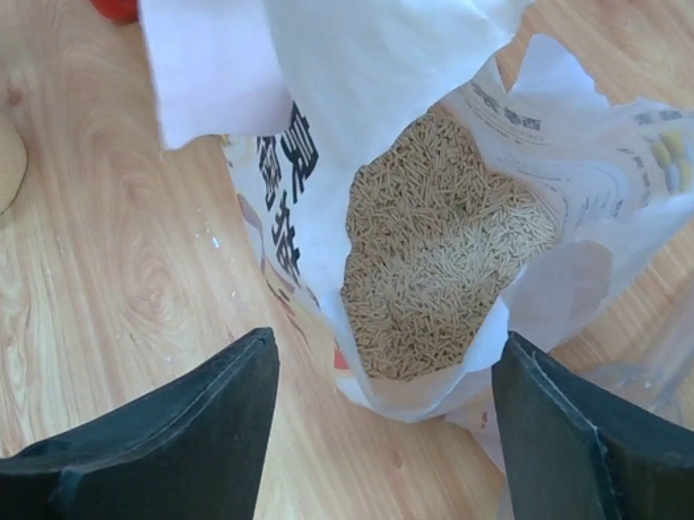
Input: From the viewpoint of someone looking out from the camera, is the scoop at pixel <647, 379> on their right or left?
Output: right
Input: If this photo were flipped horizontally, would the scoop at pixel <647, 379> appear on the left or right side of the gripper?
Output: left
